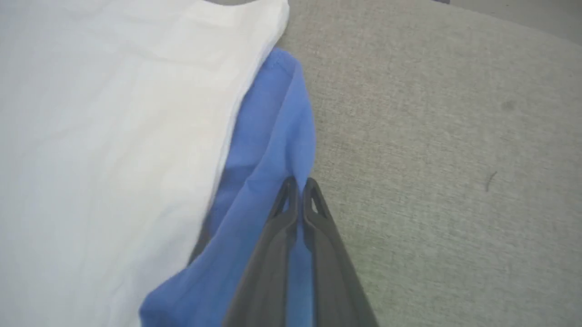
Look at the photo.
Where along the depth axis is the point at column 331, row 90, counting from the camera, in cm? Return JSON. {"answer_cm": 13.9}
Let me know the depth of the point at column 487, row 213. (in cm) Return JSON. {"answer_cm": 12.3}
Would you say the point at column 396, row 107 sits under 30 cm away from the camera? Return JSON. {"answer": true}
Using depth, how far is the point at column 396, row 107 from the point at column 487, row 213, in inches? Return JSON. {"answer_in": 3.1}
